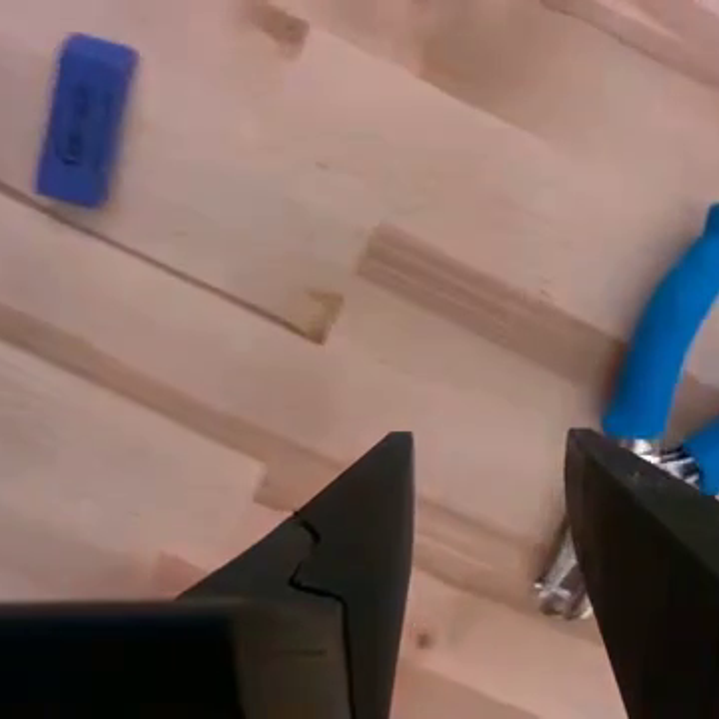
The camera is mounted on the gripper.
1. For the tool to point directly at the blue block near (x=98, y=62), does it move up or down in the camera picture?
Up
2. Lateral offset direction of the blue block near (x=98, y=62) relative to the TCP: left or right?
Left
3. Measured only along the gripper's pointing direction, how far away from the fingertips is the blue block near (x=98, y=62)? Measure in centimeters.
Approx. 11.6 centimeters
